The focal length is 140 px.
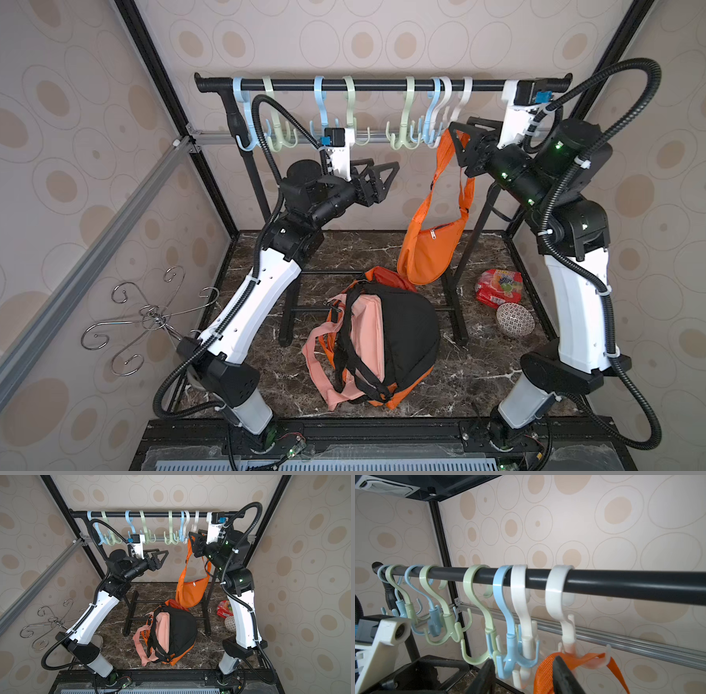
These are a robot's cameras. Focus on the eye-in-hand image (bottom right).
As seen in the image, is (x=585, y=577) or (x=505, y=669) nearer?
(x=585, y=577)

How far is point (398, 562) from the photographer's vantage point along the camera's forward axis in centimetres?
57.6

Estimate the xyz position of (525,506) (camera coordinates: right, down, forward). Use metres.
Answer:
(-0.019, -0.249, 0.476)

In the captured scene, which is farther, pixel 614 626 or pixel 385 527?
pixel 385 527

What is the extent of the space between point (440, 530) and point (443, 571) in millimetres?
667

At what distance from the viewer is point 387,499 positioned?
0.54 m

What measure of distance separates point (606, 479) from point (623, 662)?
0.51 m

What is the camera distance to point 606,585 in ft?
0.33

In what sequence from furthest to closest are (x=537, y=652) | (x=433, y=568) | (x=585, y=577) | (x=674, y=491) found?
(x=674, y=491), (x=433, y=568), (x=537, y=652), (x=585, y=577)

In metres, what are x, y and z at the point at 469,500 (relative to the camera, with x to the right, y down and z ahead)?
(-0.260, -0.333, 0.582)

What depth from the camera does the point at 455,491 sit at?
0.59 m

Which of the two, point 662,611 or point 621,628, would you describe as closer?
point 662,611

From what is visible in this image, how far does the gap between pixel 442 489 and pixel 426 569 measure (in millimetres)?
559

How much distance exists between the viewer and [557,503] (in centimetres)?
42.8

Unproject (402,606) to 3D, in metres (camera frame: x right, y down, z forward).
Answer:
(-0.309, 0.049, 0.318)

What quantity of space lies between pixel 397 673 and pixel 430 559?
2.146 ft

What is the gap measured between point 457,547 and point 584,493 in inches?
24.05

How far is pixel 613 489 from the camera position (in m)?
0.36

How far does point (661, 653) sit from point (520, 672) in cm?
43.2

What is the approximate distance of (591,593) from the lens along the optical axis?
108mm

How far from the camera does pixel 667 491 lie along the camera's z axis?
32.0 cm

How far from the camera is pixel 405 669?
0.19 metres

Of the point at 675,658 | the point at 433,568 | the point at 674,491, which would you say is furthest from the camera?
the point at 675,658
